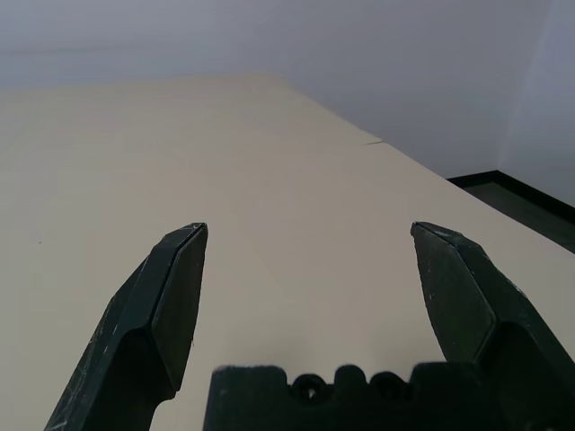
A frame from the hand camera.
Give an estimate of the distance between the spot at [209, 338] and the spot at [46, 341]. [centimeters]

9.4

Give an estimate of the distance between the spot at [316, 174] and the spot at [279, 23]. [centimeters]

64.0

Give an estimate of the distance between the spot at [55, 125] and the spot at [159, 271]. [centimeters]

59.3

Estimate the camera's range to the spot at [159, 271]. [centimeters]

8.8

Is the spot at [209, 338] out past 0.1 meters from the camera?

Yes

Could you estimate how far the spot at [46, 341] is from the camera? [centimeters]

20.1

